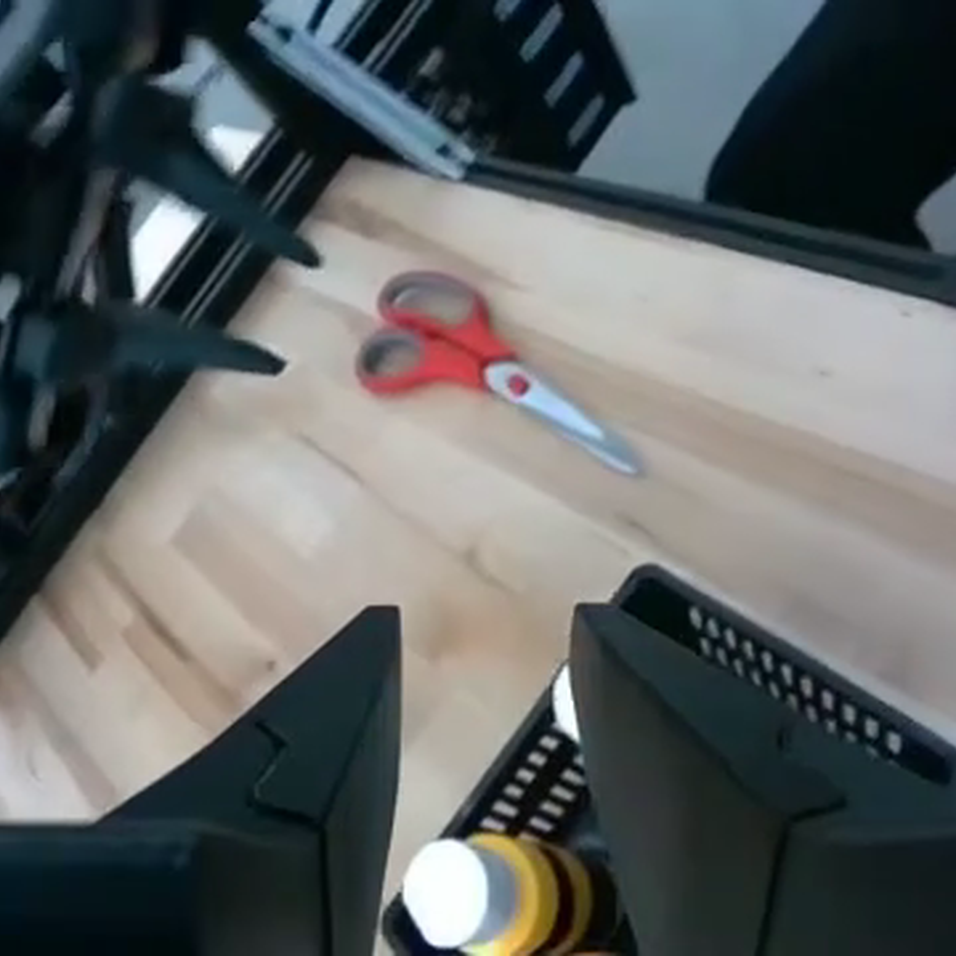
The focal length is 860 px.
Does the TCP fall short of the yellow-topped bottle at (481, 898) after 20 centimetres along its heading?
No

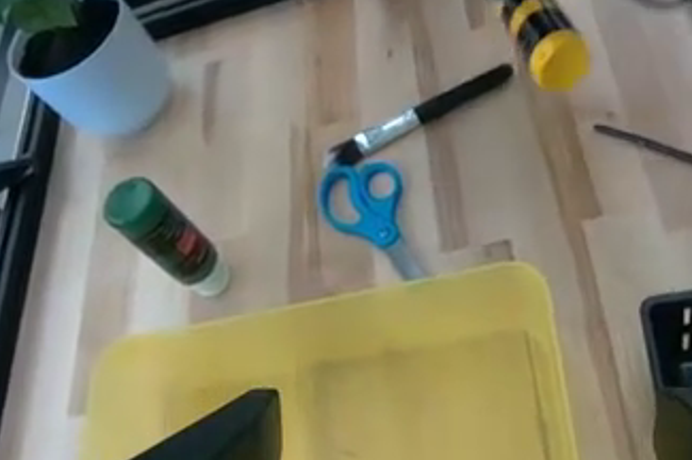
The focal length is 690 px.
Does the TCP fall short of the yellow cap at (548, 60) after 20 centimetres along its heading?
Yes

